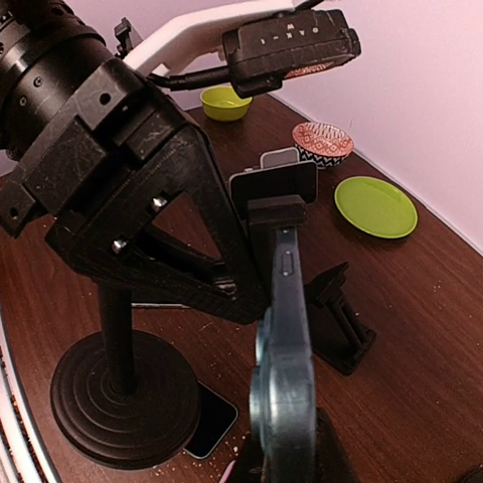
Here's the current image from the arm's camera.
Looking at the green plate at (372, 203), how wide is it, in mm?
151 millimeters.
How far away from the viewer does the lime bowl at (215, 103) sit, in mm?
727 millimeters.
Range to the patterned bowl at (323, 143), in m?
0.664 meters.
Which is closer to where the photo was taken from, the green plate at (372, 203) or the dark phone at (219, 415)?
The dark phone.
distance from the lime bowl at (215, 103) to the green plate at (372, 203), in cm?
42.3 centimeters.
